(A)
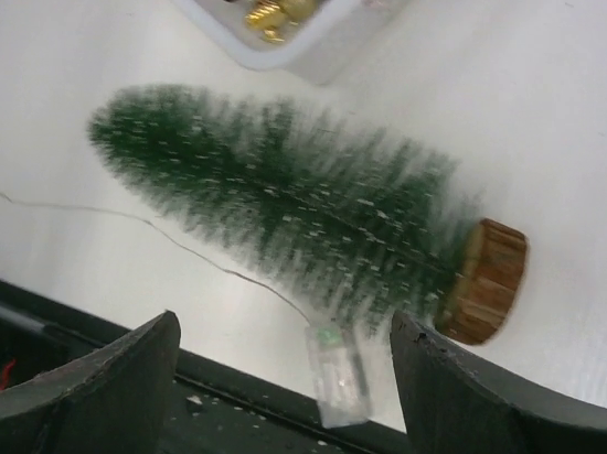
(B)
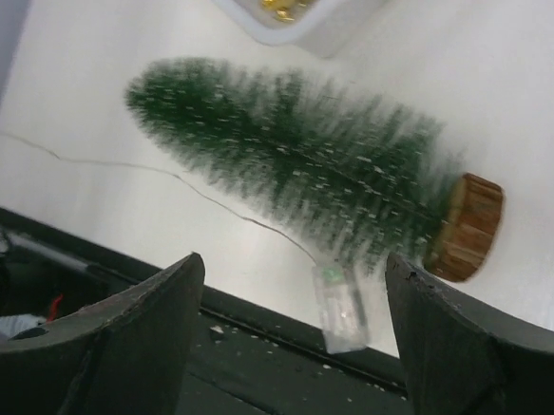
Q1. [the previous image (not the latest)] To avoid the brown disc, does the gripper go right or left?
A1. Left.

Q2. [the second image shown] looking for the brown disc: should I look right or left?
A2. Right.

